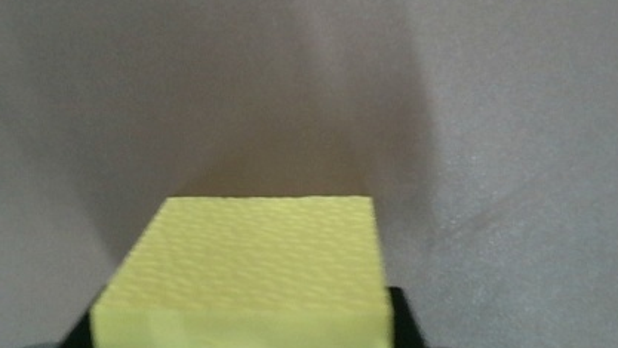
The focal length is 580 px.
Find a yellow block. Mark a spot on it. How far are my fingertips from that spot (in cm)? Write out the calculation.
Where the fingertips would meet: at (253, 331), depth ≈ 16.4 cm
Yellow block: at (243, 323), depth ≈ 11.1 cm
Ahead = object depth - fingertip depth = 11.1 - 16.4 = -5.3 cm
Right of the fingertips ≈ 0.1 cm
Down from the fingertips ≈ -2.2 cm
Straight-line distance = √(ahead² + right² + down²) = √((-5.3)² + 0.1² + (-2.2)²) = 5.7 cm
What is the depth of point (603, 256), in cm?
16.7
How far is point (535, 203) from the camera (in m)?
0.164
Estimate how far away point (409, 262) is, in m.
0.172
